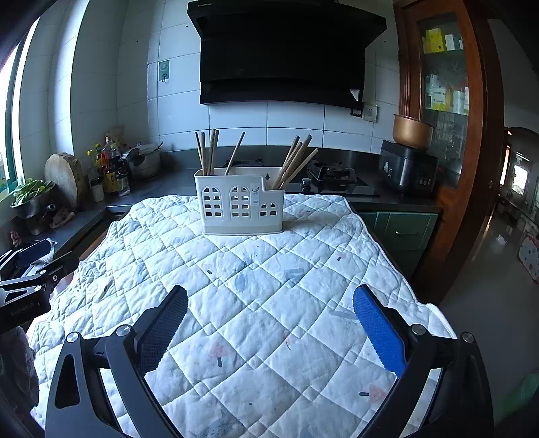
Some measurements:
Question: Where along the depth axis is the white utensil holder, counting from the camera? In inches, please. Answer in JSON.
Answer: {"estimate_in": 17.3}

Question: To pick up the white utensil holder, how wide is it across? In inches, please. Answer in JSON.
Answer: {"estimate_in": 7.3}

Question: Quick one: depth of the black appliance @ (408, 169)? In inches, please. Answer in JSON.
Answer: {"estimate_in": 29.4}

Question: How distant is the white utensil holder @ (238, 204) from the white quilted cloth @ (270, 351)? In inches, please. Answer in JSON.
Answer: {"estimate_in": 11.9}

